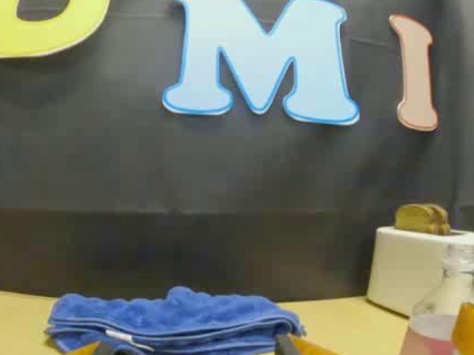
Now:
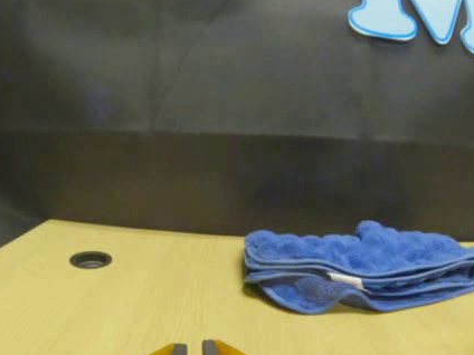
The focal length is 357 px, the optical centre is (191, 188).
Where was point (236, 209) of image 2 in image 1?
[66, 275]
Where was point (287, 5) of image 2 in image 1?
[114, 85]
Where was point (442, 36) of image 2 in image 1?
[260, 105]
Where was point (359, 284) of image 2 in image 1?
[132, 340]
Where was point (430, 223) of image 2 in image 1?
[258, 285]
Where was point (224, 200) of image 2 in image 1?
[50, 266]
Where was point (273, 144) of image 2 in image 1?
[88, 216]
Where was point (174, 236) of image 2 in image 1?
[12, 296]
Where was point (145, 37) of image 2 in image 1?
out of view
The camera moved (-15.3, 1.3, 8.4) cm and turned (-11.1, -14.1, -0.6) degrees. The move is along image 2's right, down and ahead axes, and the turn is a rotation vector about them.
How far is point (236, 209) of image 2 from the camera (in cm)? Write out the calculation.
In image 1: (66, 275)
Lens distortion: too large to triangulate
Depth ≈ 57.5 cm
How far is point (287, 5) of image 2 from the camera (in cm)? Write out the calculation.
In image 1: (114, 85)
Lens distortion: too large to triangulate
Depth ≈ 48.0 cm
